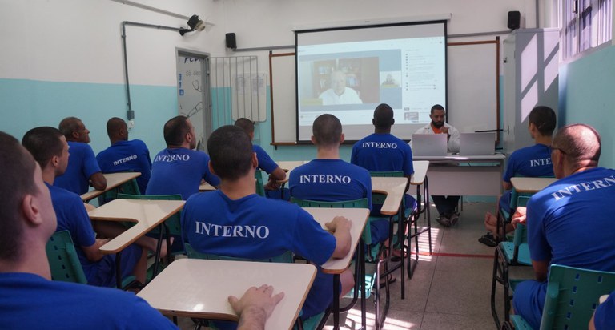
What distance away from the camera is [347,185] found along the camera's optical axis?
8.99 feet

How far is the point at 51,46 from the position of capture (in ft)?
14.8

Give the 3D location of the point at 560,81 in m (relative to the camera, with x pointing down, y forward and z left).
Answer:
(-0.83, 4.82, -2.49)

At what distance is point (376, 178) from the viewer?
3438 mm

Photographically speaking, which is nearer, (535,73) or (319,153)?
(319,153)

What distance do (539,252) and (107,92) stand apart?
4624 mm

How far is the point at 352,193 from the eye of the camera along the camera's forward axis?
274cm

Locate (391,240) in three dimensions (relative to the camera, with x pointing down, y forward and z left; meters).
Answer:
(0.49, 3.20, -0.55)

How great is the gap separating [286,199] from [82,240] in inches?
91.0

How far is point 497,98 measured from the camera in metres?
6.28

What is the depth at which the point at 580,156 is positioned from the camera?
78.2 inches

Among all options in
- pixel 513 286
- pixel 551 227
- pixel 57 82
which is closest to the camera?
pixel 551 227

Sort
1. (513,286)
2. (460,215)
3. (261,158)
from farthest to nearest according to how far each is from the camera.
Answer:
1. (460,215)
2. (261,158)
3. (513,286)

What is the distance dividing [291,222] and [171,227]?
1.49 metres

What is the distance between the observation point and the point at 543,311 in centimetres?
163

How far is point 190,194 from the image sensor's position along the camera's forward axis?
328 cm

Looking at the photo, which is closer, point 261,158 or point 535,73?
point 261,158

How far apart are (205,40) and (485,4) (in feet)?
12.6

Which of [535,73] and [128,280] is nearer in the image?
[128,280]

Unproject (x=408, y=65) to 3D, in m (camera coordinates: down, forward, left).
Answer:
(-1.35, 6.61, -1.37)

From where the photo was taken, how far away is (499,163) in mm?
5160

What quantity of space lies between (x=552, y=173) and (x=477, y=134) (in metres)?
1.63

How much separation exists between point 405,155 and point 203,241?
2.22m
